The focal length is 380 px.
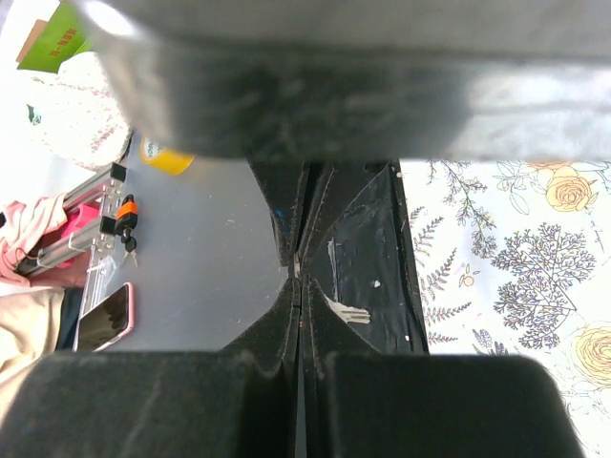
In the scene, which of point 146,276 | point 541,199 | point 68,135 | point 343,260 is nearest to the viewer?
point 541,199

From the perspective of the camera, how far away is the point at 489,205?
0.939 ft

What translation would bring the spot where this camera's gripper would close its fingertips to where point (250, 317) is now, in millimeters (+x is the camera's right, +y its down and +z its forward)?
(-58, 71, 252)

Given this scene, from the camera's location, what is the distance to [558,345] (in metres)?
0.236

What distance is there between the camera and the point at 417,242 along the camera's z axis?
31.2 cm

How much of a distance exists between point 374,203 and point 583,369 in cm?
19.6

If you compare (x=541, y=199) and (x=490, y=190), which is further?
(x=490, y=190)

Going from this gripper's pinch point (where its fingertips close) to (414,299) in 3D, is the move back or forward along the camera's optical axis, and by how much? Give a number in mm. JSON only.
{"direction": "forward", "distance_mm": 153}

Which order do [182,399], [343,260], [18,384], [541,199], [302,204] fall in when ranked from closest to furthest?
[182,399]
[302,204]
[541,199]
[343,260]
[18,384]

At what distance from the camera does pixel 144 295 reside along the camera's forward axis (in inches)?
21.10

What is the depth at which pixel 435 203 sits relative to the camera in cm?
31.3

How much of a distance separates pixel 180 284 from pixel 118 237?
21.0 cm

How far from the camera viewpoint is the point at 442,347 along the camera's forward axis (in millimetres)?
277

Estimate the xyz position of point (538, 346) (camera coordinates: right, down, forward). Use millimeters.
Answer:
(152, 74, 242)

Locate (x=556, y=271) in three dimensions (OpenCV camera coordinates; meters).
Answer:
(0.167, 0.026, 0.248)

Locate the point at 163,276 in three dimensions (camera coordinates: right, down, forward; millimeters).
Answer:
(-198, 60, 521)

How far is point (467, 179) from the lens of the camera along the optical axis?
0.303 metres

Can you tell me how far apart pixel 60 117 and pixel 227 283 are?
0.483 m

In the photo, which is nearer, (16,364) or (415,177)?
(415,177)

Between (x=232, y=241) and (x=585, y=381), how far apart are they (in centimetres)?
35.5

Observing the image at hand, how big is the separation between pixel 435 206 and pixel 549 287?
0.102 meters

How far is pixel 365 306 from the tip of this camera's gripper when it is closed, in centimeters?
19.1

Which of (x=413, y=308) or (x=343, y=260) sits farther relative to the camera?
(x=343, y=260)

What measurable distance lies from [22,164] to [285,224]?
88.15 inches

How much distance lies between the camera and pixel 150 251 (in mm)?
562

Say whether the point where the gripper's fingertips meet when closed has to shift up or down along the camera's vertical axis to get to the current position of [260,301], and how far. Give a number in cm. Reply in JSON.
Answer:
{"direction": "down", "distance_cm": 5.4}

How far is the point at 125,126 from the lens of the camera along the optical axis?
27.58 inches
